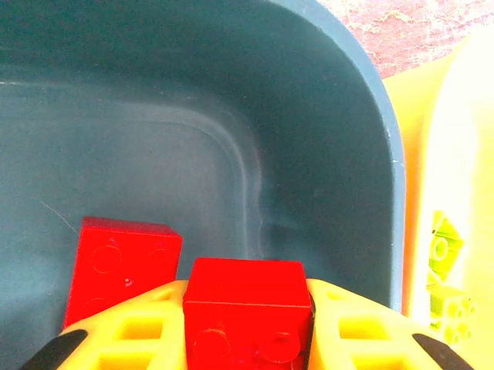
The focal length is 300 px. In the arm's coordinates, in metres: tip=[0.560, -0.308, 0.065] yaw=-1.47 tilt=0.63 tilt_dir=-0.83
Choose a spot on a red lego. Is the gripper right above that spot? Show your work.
Red lego: at (247, 297)
Spot straight below the gripper: (200, 261)
Offset right in the image ≈ -0.010 m (measured in the arm's xy plane; from this camera angle, the point appears right of the landing spot)
Offset up in the image ≈ 0.010 m (measured in the arm's xy plane; from this camera angle, the point appears below the landing spot)
Image right, in the arm's axes = (cos(yaw), sin(yaw)) = (cos(-1.47), sin(-1.47)) = (0.101, -0.995)
Image up, in the arm's axes = (-sin(yaw), cos(yaw)) = (0.995, 0.101)
Move = offset right × image right + offset up × image up = -0.010 × (0.101, -0.995) + 0.010 × (0.995, 0.101) = (0.009, 0.011) m
New position = tip + move = (0.560, -0.308) + (0.009, 0.011) = (0.569, -0.297) m
Distance to move = √(0.009² + 0.011²) = 0.014 m
Lined up (within 0.02 m)? 0.014 < 0.02, so yes
